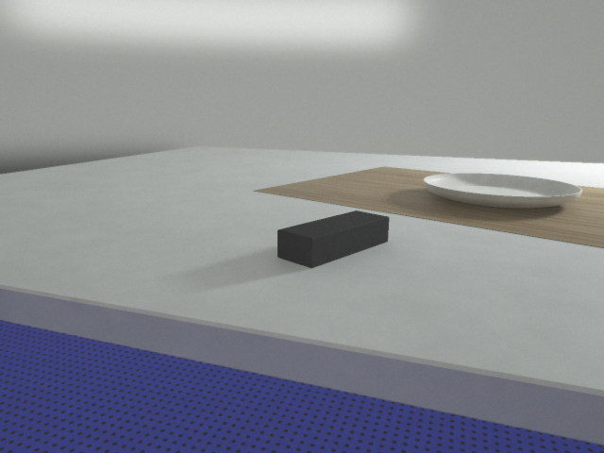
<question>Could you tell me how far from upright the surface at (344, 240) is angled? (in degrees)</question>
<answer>0</answer>
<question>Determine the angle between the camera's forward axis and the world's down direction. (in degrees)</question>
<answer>76</answer>
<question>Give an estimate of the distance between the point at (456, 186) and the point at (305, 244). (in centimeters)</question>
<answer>44.4</answer>
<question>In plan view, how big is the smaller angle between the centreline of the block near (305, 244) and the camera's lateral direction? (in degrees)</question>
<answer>47</answer>
